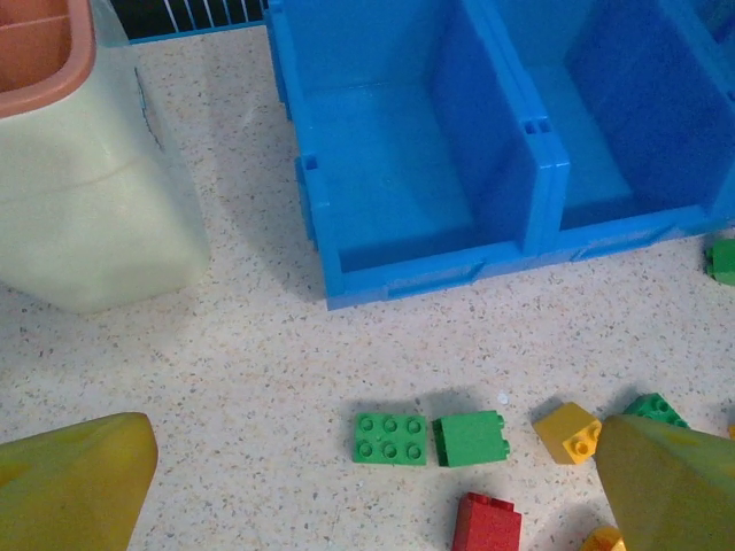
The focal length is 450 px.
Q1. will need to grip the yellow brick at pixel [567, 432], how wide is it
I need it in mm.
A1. 39 millimetres

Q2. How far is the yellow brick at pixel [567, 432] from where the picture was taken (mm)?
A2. 300 millimetres

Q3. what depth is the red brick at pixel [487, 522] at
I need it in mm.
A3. 271 millimetres

